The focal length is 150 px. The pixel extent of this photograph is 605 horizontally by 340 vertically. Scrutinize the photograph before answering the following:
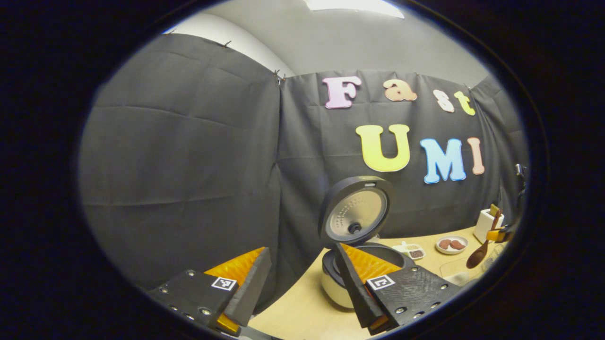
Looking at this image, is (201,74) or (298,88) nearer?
(201,74)

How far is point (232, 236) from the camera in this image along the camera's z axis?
0.642 metres

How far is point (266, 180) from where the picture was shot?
931mm

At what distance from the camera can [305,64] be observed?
102.18 inches

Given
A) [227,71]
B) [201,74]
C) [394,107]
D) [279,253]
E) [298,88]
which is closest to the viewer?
[201,74]

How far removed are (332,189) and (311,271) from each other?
0.433 m

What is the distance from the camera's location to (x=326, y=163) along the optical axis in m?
0.942

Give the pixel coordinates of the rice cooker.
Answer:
(331, 289)

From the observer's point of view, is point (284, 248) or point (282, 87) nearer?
point (284, 248)

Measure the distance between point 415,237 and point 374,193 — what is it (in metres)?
0.617

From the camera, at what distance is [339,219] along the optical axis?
1.366ft

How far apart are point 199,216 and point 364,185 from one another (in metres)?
0.646

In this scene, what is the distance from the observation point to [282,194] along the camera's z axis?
3.324 ft

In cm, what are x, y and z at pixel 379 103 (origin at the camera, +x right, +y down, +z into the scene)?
(55.0, -55.8, 87.1)

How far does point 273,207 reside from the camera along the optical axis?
0.952 meters

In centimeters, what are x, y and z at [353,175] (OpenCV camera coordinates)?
(31.3, 2.6, 87.6)

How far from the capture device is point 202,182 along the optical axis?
55.5cm

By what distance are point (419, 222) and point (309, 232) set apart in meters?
0.746
